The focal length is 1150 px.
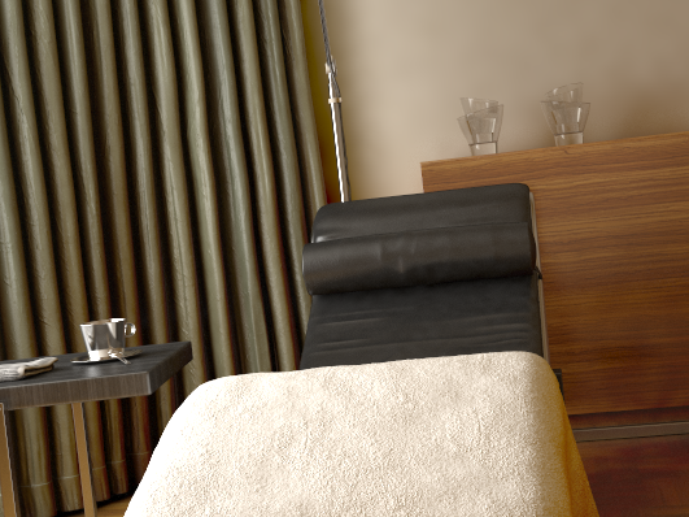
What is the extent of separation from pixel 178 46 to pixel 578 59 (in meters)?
1.33

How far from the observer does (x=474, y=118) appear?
356 cm

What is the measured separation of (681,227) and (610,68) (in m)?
0.71

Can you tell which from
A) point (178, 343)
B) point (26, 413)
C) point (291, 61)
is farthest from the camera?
point (291, 61)

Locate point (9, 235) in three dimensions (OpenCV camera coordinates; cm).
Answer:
(-92, -6, 317)

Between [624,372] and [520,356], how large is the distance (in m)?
1.70

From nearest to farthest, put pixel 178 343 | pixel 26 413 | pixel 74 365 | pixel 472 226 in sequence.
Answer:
pixel 74 365
pixel 178 343
pixel 472 226
pixel 26 413

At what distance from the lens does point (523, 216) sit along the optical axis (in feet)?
9.41

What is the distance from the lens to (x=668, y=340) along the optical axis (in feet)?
11.2

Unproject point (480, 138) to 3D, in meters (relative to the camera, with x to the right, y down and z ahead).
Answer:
(0.43, -0.38, 3.58)

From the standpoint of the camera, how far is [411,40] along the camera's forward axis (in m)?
3.93

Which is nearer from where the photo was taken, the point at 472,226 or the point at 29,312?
the point at 472,226

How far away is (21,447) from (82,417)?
0.65 m

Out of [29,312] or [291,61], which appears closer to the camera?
[29,312]

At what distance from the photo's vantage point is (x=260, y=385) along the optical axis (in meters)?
1.87

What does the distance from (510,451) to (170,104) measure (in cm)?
223

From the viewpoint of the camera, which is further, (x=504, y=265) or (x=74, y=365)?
(x=504, y=265)

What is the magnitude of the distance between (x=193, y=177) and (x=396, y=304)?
3.48 ft

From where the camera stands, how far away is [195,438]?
1.73 metres

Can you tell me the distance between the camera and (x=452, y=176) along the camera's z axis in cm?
349

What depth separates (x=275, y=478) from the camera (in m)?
1.60

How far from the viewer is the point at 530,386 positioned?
172cm

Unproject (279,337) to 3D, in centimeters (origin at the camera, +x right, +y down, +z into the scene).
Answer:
(-21, 25, 367)
